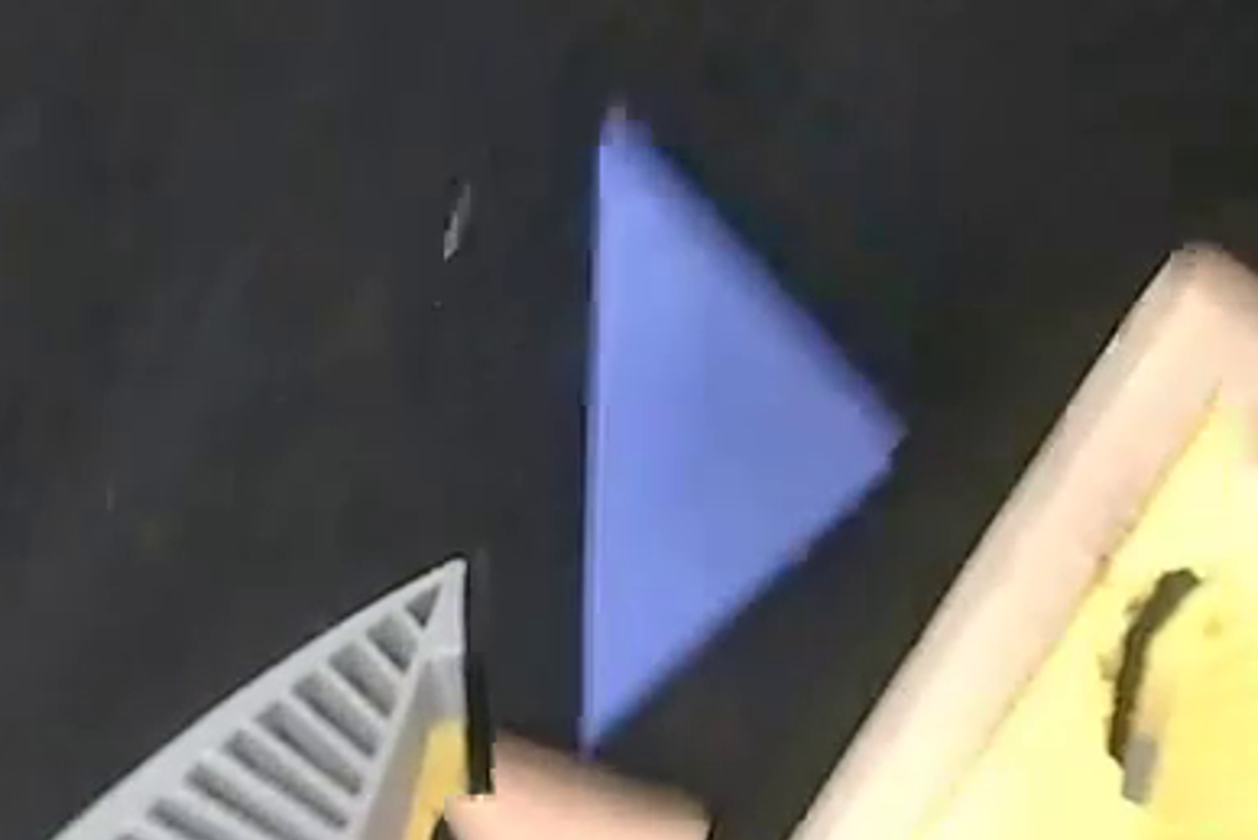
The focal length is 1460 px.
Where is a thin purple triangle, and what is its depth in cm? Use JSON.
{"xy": [698, 426], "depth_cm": 17.7}
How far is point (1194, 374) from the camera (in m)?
0.176
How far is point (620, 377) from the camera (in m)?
0.175
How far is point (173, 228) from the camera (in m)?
0.169
